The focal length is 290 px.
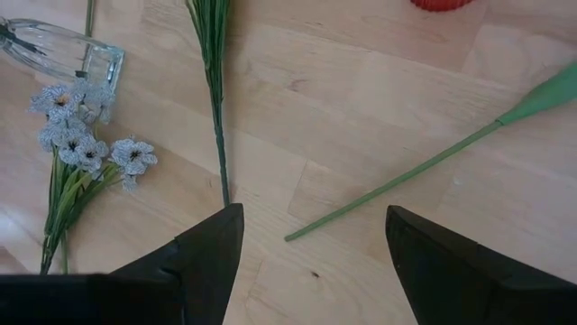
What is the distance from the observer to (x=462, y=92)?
0.196 m

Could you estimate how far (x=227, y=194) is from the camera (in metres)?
0.263

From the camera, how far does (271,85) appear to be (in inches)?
9.86

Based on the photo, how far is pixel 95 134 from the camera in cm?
31.0

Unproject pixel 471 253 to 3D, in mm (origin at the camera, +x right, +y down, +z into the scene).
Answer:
(43, 21, 69)

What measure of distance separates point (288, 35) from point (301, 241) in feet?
0.561

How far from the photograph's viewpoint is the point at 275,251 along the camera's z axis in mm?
246

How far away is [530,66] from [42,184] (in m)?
0.518

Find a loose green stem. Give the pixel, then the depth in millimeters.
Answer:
(396, 181), 209 millimeters

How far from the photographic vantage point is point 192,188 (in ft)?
0.923

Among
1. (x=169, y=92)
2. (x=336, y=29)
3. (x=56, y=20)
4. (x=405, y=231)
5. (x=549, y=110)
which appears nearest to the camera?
(x=405, y=231)

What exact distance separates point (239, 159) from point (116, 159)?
12.1 cm

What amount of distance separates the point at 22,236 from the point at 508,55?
569 millimetres

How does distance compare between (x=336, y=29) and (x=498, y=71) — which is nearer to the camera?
(x=498, y=71)

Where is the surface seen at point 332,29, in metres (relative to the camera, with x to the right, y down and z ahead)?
(0.033, -0.107, 0.231)

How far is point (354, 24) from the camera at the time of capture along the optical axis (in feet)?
0.736

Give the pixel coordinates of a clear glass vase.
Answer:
[59,50]

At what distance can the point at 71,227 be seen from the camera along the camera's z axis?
351 millimetres

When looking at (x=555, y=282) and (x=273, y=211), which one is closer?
(x=555, y=282)
